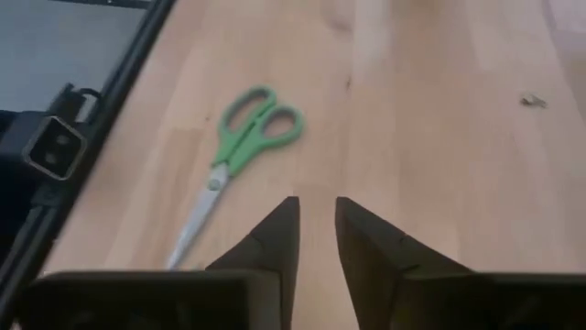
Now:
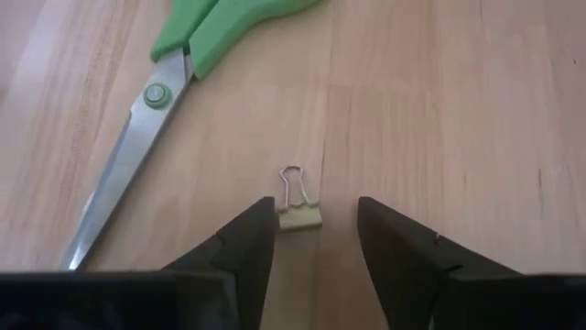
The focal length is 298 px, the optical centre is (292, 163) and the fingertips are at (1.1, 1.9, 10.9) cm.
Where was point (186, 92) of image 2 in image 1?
[227, 182]
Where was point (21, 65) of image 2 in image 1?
[145, 169]
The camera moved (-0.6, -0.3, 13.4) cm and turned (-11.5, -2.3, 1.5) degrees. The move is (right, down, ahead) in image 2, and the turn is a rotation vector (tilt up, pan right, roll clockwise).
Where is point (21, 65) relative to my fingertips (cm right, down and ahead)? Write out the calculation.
Match in image 1: (145, 169)
Lens distortion: small
Corrected for the turn = (145, 169) rotated by (11.5, 2.3, -1.5) degrees = (157, 113)
Shift in x = 157 - 21 = 136 px
Pixels from centre = 157 - 292 = -135 px
Depth = (focal length · move right - pixels from centre · move ahead) / shift = (298 · (-0.6) - (-135) · 13.4) / 136 = (-178.8 - (-1809)) / 136 = 1630.2 / 136 = 12.0 cm
Right of the camera = (x - centre x) · depth / focal length = (21 - 292) · 12.0 / 298 = -10.9 cm
Down from the camera = (y - centre y) · depth / focal length = (65 - 163) · 12.0 / 298 = -3.9 cm
Offset = (right, down, depth) - fingertips = (-10.9, -3.9, 12.0) - (1.1, 1.9, 10.9) = (-12.0, -5.8, 1.1) cm
If I closed now, would that point be between the fingertips? no
